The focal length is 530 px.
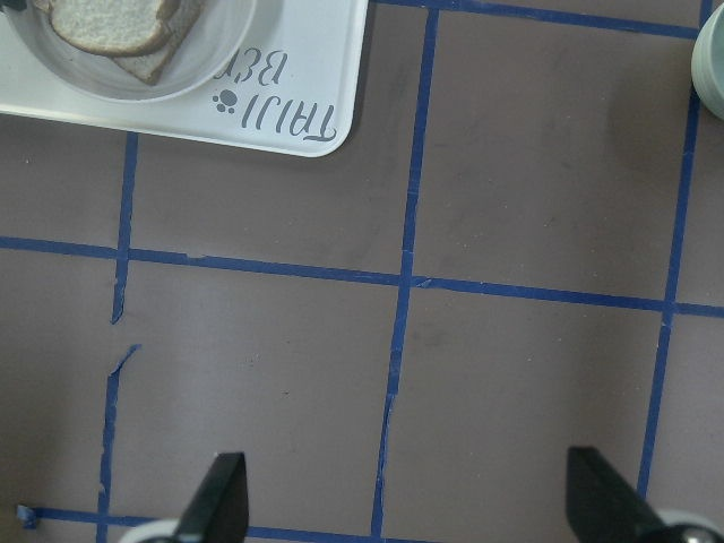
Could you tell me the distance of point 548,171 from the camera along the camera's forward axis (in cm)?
45.8

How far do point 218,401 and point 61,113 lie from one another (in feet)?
0.91

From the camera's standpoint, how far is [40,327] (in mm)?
450

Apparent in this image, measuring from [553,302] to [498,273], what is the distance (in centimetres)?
5.6

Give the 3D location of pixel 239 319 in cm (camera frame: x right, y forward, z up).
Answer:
(-10.9, 45.7, -4.2)

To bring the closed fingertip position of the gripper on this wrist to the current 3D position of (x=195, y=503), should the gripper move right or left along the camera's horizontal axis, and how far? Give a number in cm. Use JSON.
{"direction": "left", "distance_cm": 5.0}

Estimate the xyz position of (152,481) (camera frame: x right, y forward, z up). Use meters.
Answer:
(-0.187, 0.463, -0.185)

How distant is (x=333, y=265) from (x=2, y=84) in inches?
12.55

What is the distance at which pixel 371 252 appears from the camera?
0.46 m

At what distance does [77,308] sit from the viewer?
0.45 m

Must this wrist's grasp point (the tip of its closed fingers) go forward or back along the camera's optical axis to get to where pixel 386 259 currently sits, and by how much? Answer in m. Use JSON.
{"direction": "forward", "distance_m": 0.300}

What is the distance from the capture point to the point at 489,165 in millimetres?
456

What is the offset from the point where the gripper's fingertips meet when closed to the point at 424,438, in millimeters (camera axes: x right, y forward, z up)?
(42, 310, -92)

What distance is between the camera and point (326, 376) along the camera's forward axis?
1.523 ft

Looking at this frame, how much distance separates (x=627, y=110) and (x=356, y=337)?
30.7 centimetres

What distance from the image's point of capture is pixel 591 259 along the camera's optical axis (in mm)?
464

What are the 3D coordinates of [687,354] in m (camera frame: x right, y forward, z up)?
(0.290, 0.471, -0.075)

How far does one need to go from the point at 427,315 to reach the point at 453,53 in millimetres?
226

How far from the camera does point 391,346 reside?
1.524ft

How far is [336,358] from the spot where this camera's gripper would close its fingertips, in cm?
30.6

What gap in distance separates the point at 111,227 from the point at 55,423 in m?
0.18

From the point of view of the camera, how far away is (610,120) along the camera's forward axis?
1.497 feet
